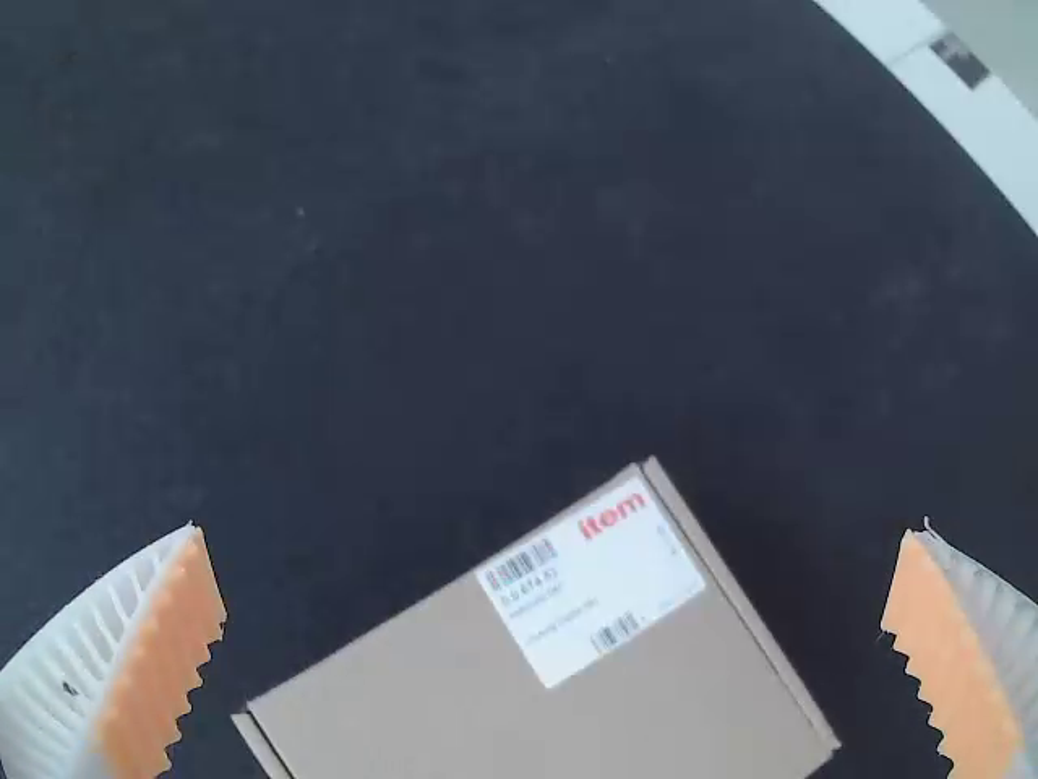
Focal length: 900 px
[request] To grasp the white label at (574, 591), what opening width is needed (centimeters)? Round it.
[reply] Approx. 4 centimeters.
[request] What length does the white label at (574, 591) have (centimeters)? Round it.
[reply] Approx. 6 centimeters.
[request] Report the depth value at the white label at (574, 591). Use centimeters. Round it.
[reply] Approx. 28 centimeters.
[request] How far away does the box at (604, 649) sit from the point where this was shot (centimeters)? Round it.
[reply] Approx. 27 centimeters.
